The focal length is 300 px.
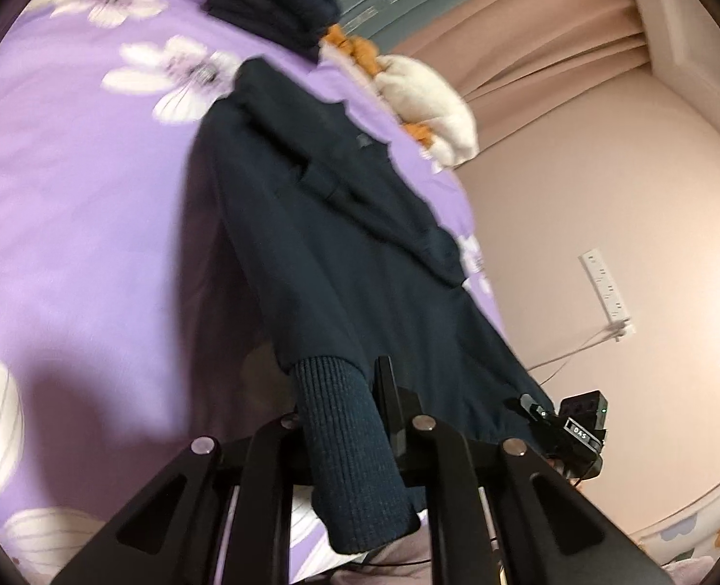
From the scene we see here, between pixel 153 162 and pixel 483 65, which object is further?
pixel 483 65

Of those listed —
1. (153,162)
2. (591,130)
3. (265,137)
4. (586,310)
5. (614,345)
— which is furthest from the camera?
(591,130)

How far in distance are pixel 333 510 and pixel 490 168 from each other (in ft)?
6.071

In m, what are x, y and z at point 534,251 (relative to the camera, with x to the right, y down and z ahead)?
(0.818, -0.193, 1.211)

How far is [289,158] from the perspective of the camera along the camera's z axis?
0.308 m

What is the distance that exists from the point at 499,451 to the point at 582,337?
4.038 feet

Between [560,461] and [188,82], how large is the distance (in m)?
0.658

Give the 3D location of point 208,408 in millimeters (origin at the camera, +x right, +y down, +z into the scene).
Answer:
(-82, 63, 137)

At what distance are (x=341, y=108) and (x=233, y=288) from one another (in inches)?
20.22

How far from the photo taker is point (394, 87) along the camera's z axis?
75.6 centimetres

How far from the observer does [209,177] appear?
206mm

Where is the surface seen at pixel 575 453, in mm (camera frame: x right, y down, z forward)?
(271, 204, 258)

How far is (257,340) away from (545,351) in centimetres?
121.3

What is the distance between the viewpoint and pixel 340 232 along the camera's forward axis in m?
0.325

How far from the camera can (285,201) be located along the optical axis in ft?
0.891

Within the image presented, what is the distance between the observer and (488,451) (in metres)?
0.071

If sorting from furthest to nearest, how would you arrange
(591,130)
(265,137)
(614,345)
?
(591,130) → (614,345) → (265,137)

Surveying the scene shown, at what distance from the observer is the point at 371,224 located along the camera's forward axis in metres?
0.380

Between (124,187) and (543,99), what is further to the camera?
(543,99)

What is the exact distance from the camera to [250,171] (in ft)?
0.569

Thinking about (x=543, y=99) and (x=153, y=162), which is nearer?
(x=153, y=162)

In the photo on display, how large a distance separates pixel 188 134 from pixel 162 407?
0.758 feet

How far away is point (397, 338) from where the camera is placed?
29.9 cm
